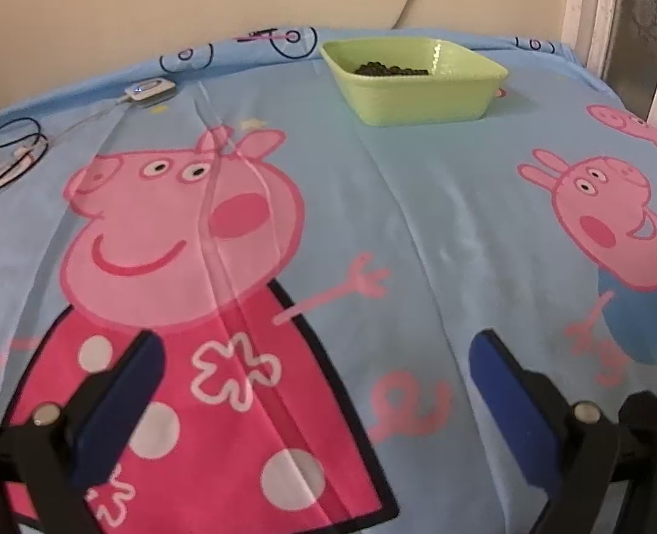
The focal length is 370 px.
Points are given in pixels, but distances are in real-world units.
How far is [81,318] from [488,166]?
31.5 cm

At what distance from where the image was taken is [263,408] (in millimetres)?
159

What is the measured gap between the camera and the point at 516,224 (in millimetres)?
232

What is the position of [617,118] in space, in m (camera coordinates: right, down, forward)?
(0.386, -0.184, 0.355)

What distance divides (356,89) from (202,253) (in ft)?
0.635

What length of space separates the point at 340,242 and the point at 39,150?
413 millimetres

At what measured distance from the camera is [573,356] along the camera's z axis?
0.551 ft

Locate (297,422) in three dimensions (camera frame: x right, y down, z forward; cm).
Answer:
(-1.3, 6.9, 15.5)

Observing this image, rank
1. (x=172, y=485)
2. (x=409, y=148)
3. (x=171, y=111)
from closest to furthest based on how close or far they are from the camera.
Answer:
1. (x=172, y=485)
2. (x=409, y=148)
3. (x=171, y=111)

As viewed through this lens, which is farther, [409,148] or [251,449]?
[409,148]

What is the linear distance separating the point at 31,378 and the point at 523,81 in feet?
2.009

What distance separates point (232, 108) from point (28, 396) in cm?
33.8

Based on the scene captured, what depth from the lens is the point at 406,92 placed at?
292mm

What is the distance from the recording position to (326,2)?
453 millimetres

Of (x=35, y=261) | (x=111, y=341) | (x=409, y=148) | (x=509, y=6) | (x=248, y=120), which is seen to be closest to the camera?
(x=111, y=341)

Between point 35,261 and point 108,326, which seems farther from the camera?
point 35,261

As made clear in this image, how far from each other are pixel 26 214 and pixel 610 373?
46.1 cm

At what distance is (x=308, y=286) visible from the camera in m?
0.204

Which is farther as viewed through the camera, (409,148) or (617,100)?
(617,100)

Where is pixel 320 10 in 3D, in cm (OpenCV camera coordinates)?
(-0.9, -37.9, 46.1)

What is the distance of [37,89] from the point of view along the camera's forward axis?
1.377 ft

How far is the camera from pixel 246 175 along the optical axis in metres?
0.280

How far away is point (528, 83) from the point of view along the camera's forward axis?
1.379ft
